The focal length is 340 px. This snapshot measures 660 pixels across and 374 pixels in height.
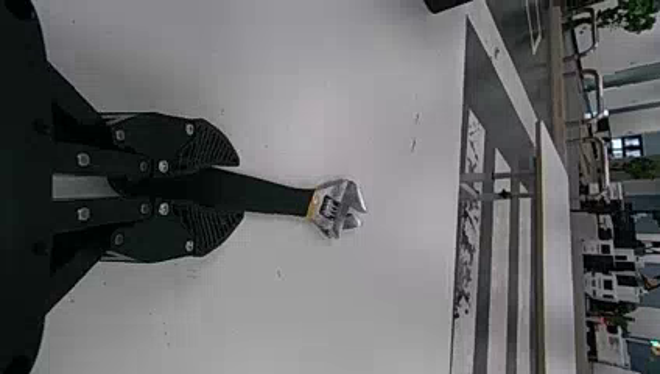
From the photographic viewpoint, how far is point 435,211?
0.387 m

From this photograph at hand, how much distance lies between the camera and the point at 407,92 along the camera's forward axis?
353mm
